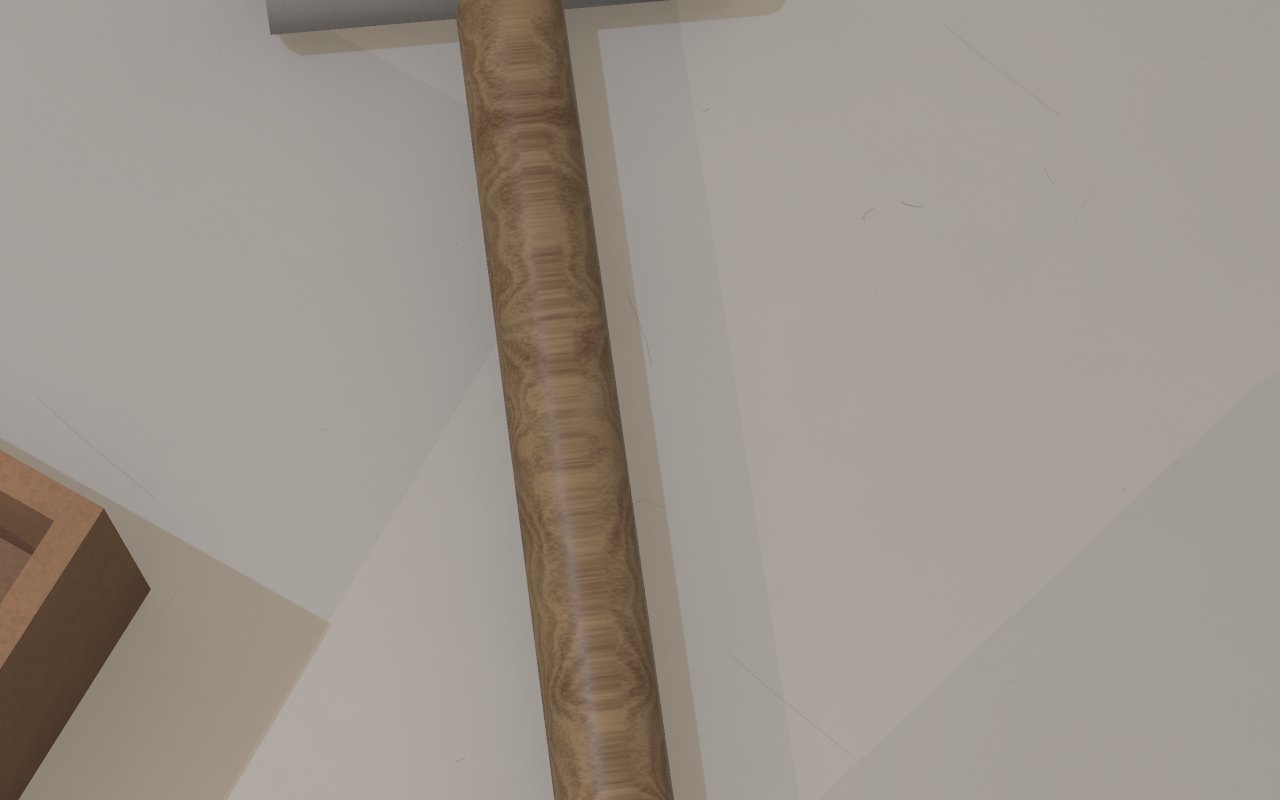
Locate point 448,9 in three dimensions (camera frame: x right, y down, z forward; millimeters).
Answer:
(-44, -90, 528)

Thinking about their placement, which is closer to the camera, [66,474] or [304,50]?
[66,474]

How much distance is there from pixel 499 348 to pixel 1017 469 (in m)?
0.121

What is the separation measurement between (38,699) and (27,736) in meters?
0.012

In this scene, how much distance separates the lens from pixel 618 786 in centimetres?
47.1

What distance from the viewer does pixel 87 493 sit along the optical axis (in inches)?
19.86

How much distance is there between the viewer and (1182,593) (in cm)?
52.0

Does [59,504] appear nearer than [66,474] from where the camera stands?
Yes

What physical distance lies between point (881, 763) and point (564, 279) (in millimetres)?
126

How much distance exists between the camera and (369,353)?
519 mm

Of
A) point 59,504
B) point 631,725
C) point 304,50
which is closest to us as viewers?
point 59,504

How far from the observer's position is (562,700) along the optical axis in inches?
18.86

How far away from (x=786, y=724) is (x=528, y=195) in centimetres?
12.9

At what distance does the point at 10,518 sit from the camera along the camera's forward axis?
0.456 metres

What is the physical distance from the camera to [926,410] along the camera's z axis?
1.728 feet

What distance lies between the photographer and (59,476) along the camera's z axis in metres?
0.505

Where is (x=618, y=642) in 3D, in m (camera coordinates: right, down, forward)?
(-0.004, 0.051, 0.480)

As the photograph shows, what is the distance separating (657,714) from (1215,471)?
0.476 feet

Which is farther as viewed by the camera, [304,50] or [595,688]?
[304,50]

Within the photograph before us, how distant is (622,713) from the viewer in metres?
0.476

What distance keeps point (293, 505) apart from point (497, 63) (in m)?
0.108

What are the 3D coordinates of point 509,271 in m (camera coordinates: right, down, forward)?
(-0.029, -0.028, 0.504)

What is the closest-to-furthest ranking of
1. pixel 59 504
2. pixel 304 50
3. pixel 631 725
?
pixel 59 504 → pixel 631 725 → pixel 304 50
